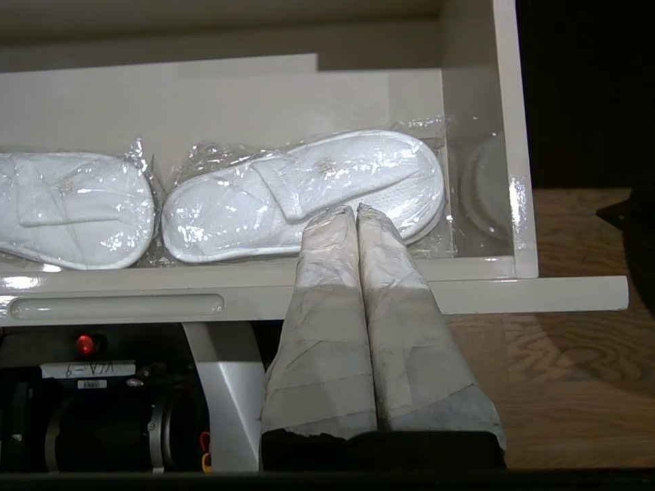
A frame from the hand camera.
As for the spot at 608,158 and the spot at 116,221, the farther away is the spot at 608,158.
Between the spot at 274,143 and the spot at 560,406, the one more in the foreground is the spot at 274,143.
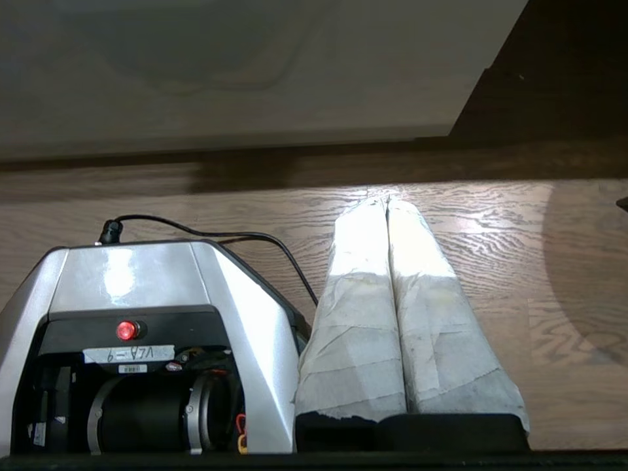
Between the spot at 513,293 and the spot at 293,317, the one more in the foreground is the spot at 293,317.
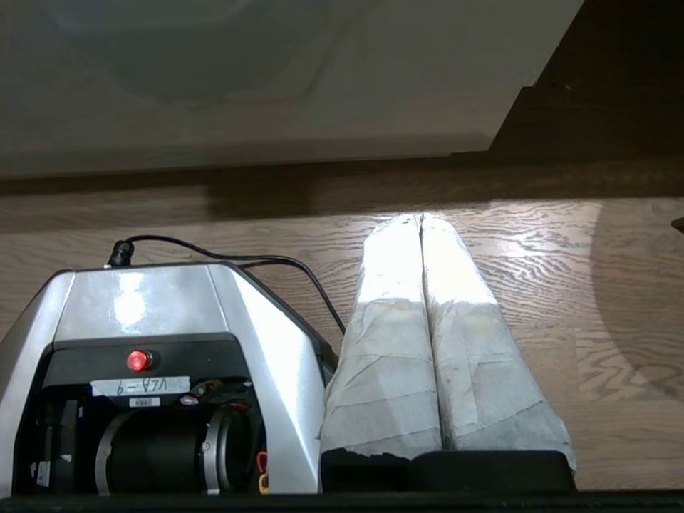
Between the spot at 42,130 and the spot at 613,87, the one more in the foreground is the spot at 42,130.
